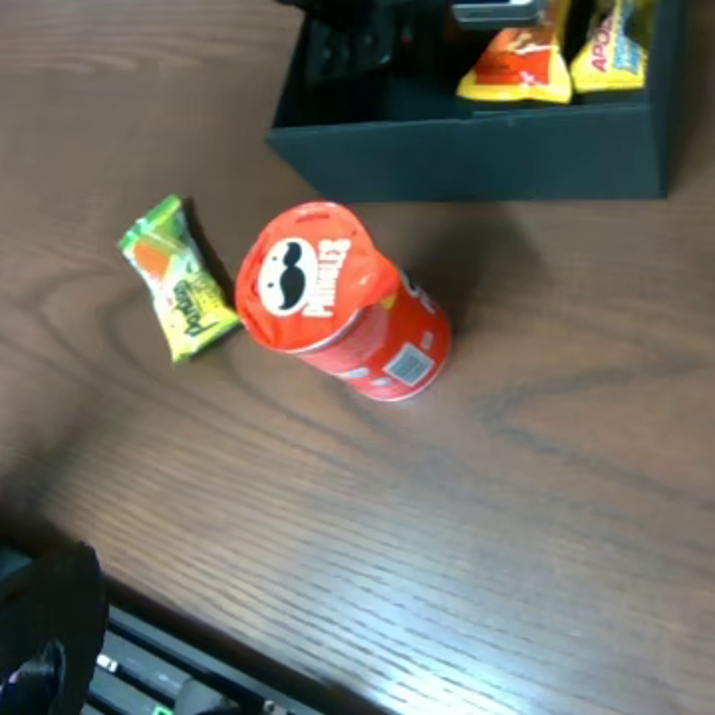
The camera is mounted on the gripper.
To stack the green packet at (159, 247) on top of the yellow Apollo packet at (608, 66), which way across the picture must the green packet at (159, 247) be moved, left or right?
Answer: right
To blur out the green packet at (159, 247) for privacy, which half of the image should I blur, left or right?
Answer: left
